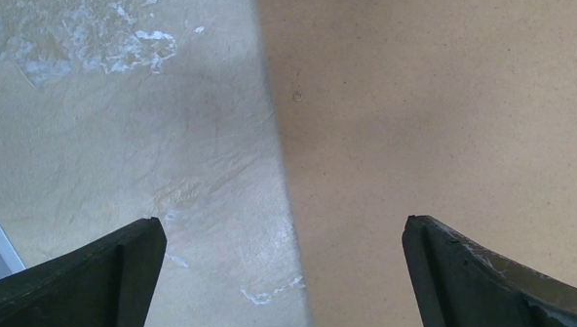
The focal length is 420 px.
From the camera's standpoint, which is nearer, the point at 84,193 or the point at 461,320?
the point at 461,320

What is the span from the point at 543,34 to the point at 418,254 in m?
0.14

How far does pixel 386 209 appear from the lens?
225 mm

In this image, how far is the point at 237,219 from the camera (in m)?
0.23

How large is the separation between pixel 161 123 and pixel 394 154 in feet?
0.39

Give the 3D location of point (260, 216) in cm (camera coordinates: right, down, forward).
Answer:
(-1.5, 2.8, 22.5)

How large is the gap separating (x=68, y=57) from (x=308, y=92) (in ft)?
0.38

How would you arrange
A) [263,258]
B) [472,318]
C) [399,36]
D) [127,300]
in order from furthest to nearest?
[263,258] → [399,36] → [127,300] → [472,318]

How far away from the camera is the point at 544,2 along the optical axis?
197mm

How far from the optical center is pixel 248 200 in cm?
22.2

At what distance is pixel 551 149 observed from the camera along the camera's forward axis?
217mm

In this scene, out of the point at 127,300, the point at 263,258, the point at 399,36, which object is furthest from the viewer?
the point at 263,258

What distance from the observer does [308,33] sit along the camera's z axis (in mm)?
200

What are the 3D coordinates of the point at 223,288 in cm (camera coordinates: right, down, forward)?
(-3.6, 6.9, 23.6)

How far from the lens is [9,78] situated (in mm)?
204

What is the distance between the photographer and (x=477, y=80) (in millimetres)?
207

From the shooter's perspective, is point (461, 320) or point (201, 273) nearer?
point (461, 320)

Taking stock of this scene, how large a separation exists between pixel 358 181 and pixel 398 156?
0.080 ft

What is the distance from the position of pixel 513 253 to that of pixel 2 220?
0.913ft

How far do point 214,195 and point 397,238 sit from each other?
0.10 meters

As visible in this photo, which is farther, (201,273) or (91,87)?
(201,273)

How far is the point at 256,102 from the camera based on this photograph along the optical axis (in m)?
0.21

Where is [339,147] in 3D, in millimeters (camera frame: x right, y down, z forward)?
(27, -8, 215)
